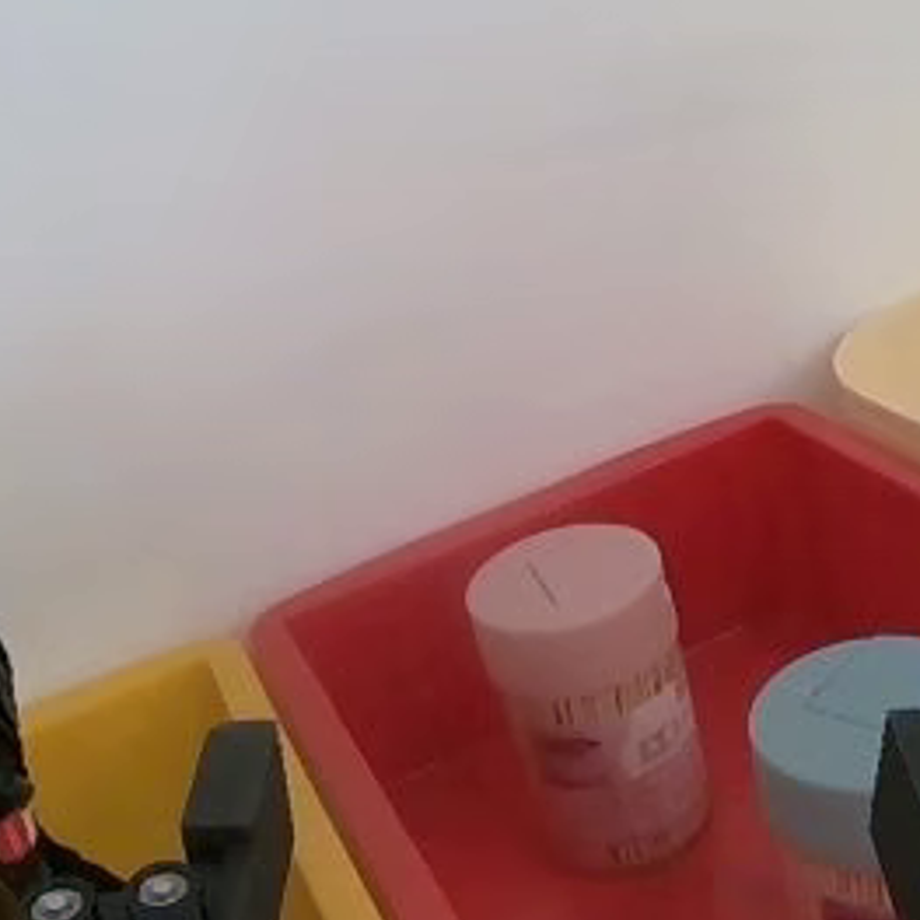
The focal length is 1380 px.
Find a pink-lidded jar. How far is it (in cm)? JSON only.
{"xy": [571, 613], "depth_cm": 33.3}
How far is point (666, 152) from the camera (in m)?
0.42
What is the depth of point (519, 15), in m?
0.38
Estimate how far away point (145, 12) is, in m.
0.34
